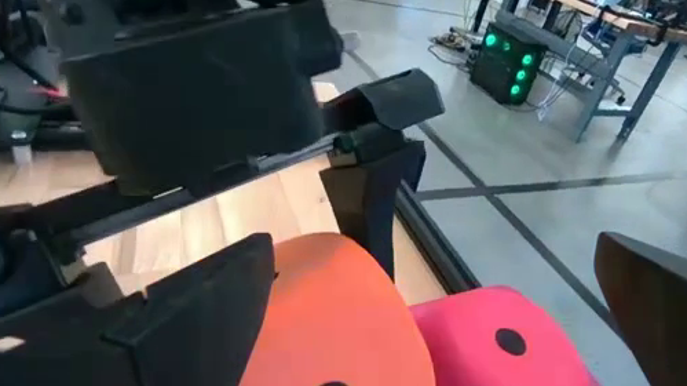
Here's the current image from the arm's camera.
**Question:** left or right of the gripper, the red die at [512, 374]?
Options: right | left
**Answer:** right

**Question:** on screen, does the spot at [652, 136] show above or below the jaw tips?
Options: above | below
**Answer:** above

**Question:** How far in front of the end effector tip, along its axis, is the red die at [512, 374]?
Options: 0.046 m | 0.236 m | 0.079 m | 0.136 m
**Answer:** 0.079 m

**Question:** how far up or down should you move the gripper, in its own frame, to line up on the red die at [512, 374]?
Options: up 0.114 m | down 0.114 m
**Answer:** down 0.114 m

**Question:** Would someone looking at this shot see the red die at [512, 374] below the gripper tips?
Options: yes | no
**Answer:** yes

